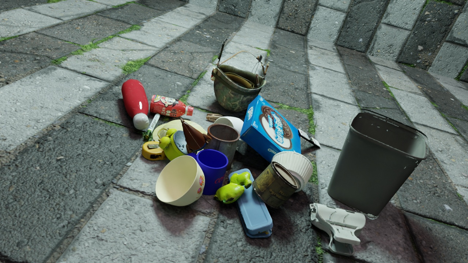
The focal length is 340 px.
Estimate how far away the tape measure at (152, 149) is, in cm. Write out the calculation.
Edges: (141, 153), (164, 153)
Real size across the line of sight ≈ 6.3 cm
Apparent size = 164 − 141 = 23 px
Depth = focal length × real size / apparent size = 340 × 6.3 / 23 = 93.1 cm
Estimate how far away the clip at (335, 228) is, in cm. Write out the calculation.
Edges: (310, 213), (364, 225)
Real size across the line of sight ≈ 13.3 cm
Apparent size = √((364 − 310)² + (225 − 213)²) = 55 px
Depth = focal length × real size / apparent size = 340 × 13.3 / 55 = 82.2 cm
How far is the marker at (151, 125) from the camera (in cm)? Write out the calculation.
Edges: (158, 113), (145, 140)
Real size across the line of sight ≈ 9.1 cm
Apparent size = √((158 − 145)² + (140 − 113)²) = 30 px
Depth = focal length × real size / apparent size = 340 × 9.1 / 30 = 103.1 cm
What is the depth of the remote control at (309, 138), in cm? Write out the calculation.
Edges: (298, 131), (320, 145)
Real size across the line of sight ≈ 8.9 cm
Apparent size = √((320 − 298)² + (145 − 131)²) = 26 px
Depth = focal length × real size / apparent size = 340 × 8.9 / 26 = 116.4 cm
